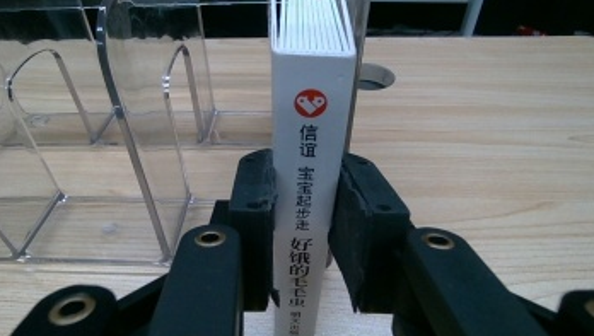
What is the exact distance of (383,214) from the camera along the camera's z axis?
7.4 cm

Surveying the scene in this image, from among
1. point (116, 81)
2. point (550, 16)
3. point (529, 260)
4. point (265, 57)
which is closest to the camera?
point (116, 81)

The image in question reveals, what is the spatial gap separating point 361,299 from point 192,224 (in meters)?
0.142

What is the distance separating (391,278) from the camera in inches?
3.11

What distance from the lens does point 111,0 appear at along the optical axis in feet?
0.385

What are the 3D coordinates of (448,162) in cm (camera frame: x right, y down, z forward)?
(9.8, -0.3, 24.8)

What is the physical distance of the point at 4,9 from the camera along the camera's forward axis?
170 millimetres

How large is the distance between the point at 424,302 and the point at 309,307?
0.068 metres

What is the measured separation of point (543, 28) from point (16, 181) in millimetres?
2219

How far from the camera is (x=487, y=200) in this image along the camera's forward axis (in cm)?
22.4

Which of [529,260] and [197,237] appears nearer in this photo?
[197,237]

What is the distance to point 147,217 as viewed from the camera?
21.0 centimetres

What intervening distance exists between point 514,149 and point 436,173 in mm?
64

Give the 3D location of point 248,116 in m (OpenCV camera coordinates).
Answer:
(-0.038, -0.040, 0.287)

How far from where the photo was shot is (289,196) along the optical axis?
0.295 ft

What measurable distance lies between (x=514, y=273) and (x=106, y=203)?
22.6cm

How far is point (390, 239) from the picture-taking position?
0.076 m

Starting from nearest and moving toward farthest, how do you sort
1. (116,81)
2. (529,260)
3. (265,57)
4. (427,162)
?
1. (116,81)
2. (529,260)
3. (427,162)
4. (265,57)

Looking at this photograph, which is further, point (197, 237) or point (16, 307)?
point (16, 307)

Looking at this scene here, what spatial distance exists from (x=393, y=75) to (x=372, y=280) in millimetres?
284

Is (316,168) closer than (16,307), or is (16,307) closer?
(316,168)

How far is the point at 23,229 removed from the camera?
0.596 feet

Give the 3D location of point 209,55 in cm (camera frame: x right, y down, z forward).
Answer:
(-8.8, -11.3, 36.8)
